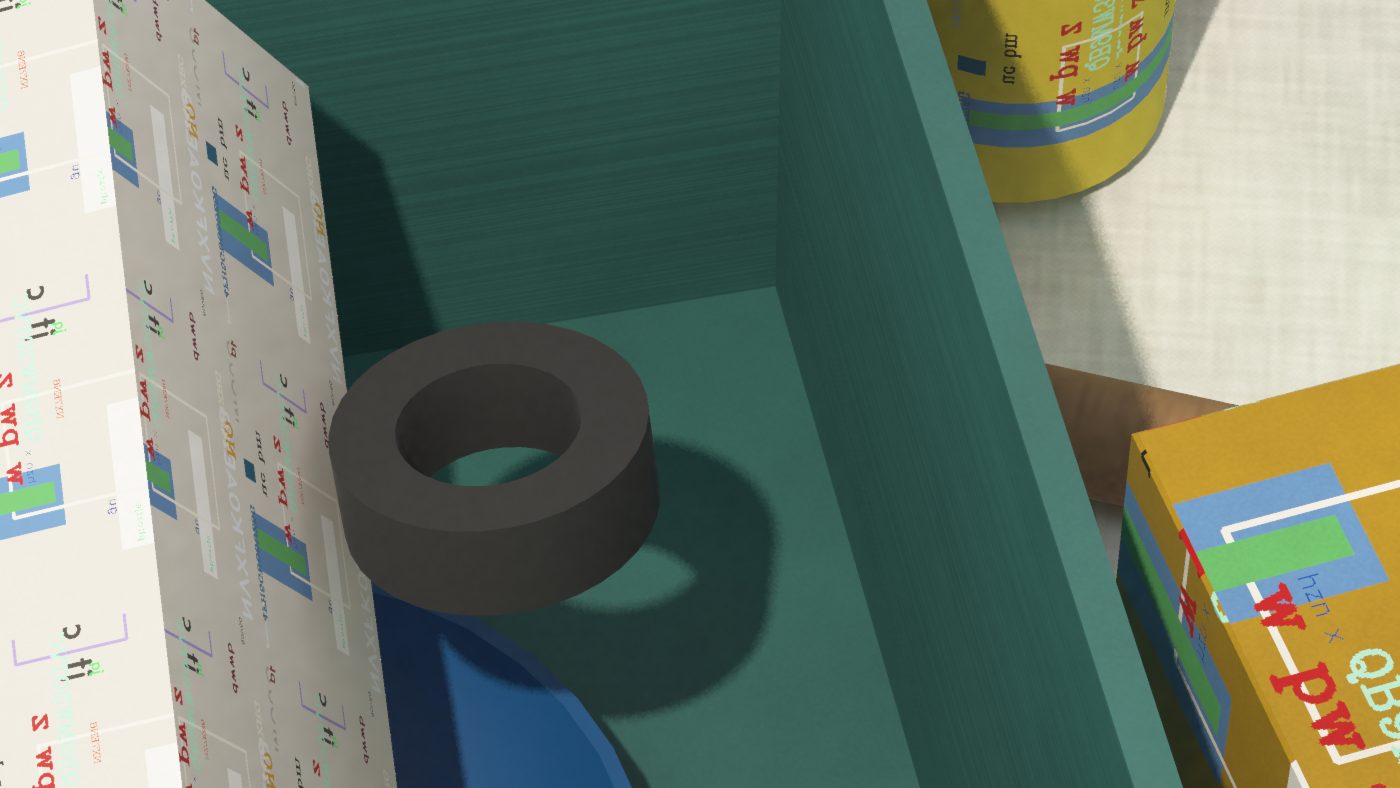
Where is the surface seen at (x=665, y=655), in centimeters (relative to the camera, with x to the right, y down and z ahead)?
(-0.7, 5.1, 103.1)

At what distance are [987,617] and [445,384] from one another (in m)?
0.102

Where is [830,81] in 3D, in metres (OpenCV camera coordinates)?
(0.024, -0.058, 0.980)

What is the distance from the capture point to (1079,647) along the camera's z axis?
2.738ft

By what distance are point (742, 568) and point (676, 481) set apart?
0.99 inches

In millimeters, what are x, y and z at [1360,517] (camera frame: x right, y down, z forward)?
(109, 20, 870)

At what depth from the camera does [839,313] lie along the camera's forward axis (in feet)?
3.325

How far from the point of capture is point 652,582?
3.418 feet

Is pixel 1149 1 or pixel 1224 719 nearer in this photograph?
pixel 1224 719

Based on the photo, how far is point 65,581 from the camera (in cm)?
82.8

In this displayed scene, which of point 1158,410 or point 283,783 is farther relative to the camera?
point 1158,410

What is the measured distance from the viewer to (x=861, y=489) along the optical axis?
1022mm

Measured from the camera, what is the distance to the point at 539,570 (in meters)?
0.886

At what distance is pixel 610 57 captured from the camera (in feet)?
3.358

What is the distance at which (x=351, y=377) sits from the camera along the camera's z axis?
1074 millimetres

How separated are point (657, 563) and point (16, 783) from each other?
0.245m

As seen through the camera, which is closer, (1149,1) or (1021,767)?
(1021,767)

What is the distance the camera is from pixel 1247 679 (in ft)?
2.794

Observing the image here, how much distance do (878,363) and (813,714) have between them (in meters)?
0.081

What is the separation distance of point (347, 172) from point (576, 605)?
0.096 meters
